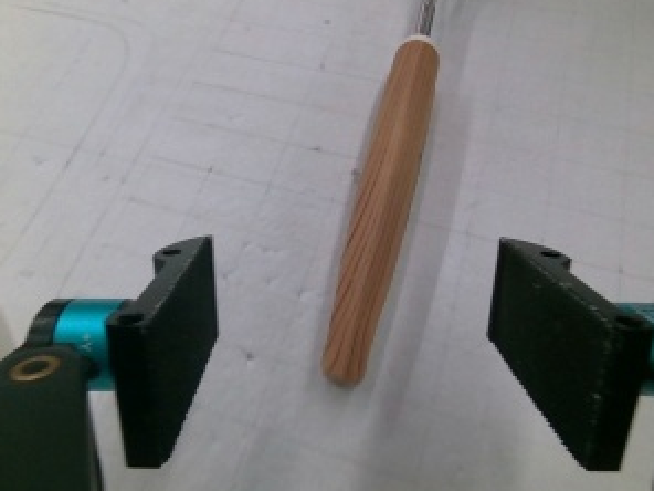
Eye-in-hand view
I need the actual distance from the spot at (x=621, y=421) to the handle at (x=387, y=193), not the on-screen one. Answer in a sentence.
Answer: The distance is about 94 mm.
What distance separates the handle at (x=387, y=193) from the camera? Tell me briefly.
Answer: Roughly 151 mm.
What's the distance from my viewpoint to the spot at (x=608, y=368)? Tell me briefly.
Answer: Estimated at 70 mm.
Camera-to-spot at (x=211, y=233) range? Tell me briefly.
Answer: Approximately 166 mm.
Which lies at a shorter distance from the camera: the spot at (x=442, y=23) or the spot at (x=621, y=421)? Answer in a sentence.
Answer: That would be the spot at (x=621, y=421).
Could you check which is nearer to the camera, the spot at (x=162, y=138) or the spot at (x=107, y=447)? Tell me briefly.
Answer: Looks like the spot at (x=107, y=447).
